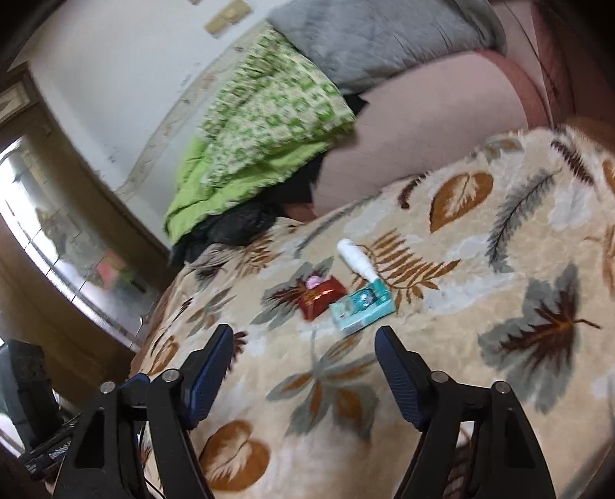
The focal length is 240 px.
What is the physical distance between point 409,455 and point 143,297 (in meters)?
1.275

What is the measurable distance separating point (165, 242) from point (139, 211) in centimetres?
24.3

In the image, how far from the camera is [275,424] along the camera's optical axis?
0.771ft

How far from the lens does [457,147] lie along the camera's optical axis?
0.412 meters

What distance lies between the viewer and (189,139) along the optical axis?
834 millimetres

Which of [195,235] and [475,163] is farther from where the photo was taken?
[195,235]

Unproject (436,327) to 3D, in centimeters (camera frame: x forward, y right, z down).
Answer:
(22.2, 14.2, 8.3)

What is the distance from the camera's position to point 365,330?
27.6cm

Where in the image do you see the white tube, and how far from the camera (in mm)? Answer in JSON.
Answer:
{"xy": [356, 259], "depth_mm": 345}

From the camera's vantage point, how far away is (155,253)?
3.711 ft

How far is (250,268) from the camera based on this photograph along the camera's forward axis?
572 mm

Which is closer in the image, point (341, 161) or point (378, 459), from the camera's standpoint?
point (378, 459)

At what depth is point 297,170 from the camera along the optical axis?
554 millimetres

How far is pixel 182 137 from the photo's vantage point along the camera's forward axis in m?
0.828

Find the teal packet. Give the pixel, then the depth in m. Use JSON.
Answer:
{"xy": [362, 306], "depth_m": 0.284}

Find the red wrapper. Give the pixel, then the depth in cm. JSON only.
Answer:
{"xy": [321, 296], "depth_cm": 33.2}

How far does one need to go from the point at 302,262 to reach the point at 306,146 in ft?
0.869

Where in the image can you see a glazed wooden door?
(45, 238)

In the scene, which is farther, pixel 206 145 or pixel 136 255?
pixel 136 255

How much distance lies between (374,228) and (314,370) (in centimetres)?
25.8

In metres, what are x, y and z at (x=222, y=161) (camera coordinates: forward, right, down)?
(0.615, -0.240, -0.254)
